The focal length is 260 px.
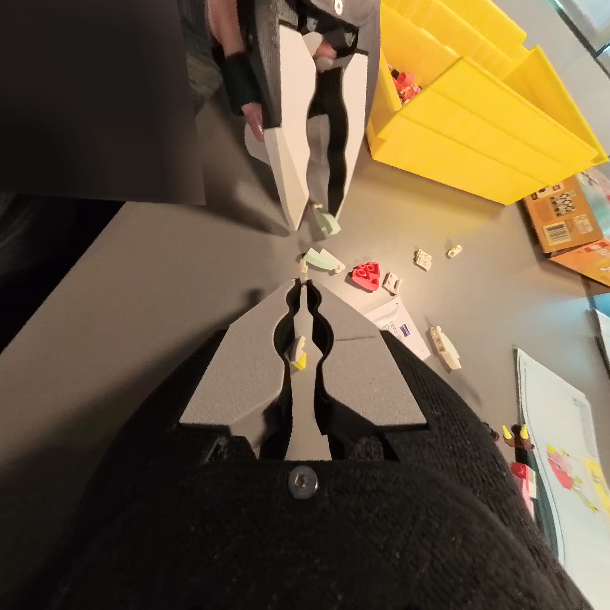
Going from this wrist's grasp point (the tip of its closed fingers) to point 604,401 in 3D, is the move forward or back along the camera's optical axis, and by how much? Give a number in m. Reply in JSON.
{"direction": "forward", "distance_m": 0.165}

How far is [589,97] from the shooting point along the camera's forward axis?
6.981ft

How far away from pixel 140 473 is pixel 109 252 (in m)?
0.12

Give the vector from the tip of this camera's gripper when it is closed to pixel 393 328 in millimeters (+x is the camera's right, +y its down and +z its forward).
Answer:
(70, 33, 50)

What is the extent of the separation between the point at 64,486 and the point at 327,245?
0.20 meters

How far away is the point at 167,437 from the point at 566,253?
1.702 feet

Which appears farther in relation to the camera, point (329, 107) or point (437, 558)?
point (329, 107)

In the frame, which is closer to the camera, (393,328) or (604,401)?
(393,328)

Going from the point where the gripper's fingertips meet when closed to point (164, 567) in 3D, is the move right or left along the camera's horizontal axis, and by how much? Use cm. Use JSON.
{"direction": "left", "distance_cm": 2.2}

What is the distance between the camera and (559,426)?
257 millimetres

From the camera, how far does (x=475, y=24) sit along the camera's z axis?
1.064 feet

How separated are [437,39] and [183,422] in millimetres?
504

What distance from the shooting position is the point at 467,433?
0.205ft

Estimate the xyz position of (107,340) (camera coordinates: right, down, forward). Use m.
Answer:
(-0.095, 0.017, 0.123)

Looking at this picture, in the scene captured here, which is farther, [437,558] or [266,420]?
[266,420]

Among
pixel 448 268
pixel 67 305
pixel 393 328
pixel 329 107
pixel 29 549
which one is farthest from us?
pixel 448 268

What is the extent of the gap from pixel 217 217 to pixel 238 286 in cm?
5.0

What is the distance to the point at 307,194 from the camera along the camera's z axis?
16.9 centimetres

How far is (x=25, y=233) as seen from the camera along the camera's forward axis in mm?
164

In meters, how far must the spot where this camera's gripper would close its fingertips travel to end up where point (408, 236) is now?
0.16

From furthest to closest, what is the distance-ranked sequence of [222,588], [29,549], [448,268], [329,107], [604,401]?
[604,401] > [448,268] > [329,107] > [29,549] > [222,588]

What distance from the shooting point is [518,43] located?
13.77 inches

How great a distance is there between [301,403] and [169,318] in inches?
3.52

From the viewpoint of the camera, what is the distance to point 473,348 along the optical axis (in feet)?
0.79

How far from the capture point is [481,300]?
275 mm

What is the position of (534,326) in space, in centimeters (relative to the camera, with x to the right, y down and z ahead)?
(27.3, 2.6, 30.5)

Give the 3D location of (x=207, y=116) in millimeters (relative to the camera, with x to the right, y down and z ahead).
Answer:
(-74, -144, 195)
